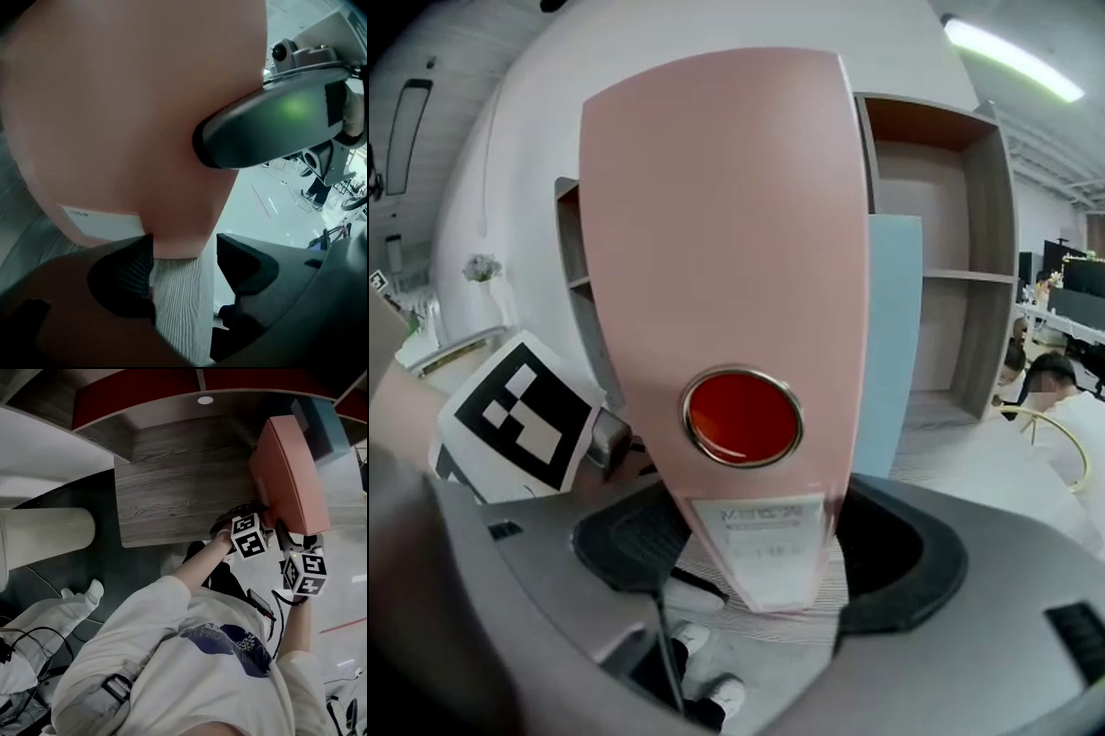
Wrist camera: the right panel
Depth reading at the pink binder seen at x=731, y=259, in cm? Round it. Say it as you would aloud.
Answer: Four centimetres.
What depth would a depth sensor at the camera report for the surface at x=911, y=528, in cm? Round it. Say it as you would aloud.
Answer: Four centimetres.
What distance is the surface at x=855, y=492 from the camera at, in cm? Round it. Say it as you would aloud.
Answer: Six centimetres.
farther from camera: the surface at x=785, y=538 than the surface at x=646, y=257?
Answer: Yep.
